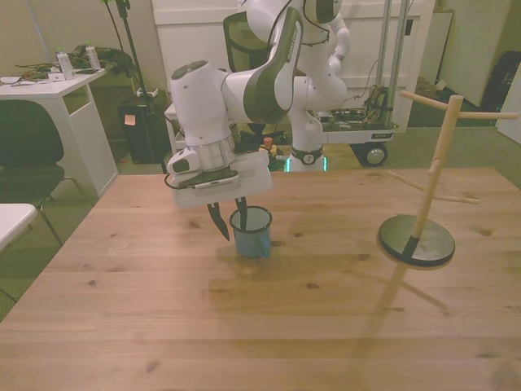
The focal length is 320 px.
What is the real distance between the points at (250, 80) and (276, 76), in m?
0.046
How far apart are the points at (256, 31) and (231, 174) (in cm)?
32.3
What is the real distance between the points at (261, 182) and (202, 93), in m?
0.201
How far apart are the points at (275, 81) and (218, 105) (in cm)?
10.7
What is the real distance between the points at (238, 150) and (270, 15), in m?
0.277
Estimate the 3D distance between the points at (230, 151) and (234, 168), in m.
0.034
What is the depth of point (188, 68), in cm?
53.2
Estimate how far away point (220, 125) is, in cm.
57.2
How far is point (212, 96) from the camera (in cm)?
54.4
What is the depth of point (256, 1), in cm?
66.1
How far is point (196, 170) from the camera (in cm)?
60.6
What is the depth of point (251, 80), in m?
0.554
